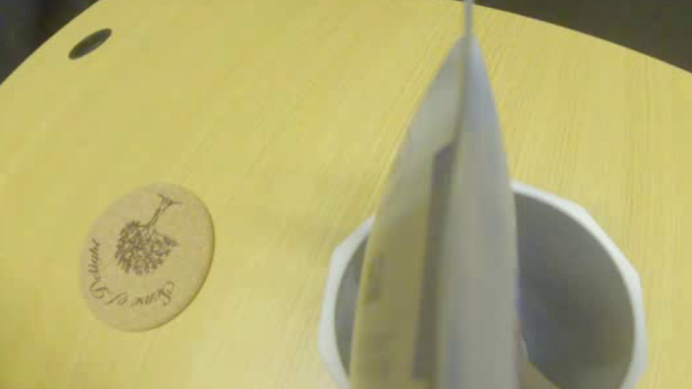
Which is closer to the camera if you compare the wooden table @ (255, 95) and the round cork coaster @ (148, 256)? round cork coaster
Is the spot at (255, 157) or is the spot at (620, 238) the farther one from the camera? spot at (255, 157)
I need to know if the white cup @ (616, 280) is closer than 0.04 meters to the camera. No
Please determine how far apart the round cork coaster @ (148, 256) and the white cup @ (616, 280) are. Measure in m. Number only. 0.229
